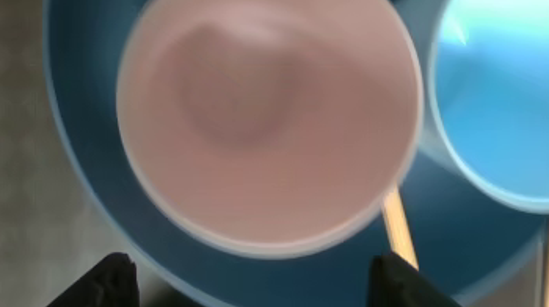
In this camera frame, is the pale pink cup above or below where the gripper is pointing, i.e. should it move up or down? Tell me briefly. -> It's up.
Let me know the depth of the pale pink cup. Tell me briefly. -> 136 mm.
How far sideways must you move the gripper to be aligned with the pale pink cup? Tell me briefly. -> Maybe 7 mm to the right.
